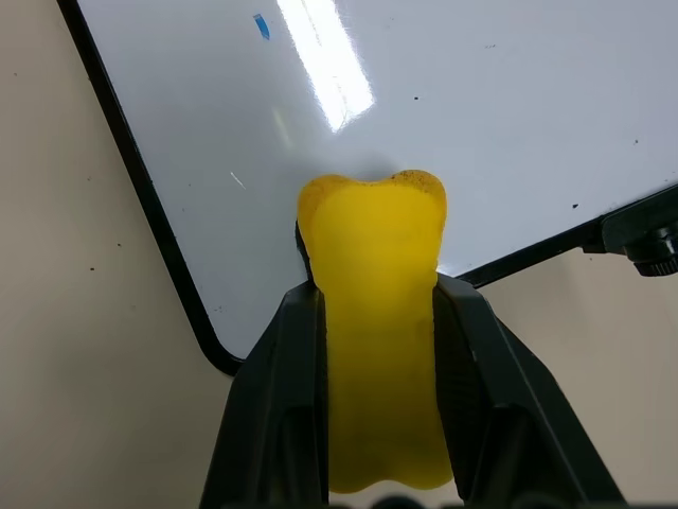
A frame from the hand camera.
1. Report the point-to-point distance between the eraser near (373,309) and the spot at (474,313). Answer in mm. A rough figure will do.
Roughly 20mm in a straight line.
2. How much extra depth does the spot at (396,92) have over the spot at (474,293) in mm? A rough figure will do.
Around 23mm, I think.
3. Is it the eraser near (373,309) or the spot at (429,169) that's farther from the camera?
The spot at (429,169) is deeper.
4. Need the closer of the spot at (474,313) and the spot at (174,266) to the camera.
The spot at (474,313) is closer.
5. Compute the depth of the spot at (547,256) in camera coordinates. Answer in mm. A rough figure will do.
112mm or so.
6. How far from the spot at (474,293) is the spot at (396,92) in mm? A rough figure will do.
That's roughly 55mm.
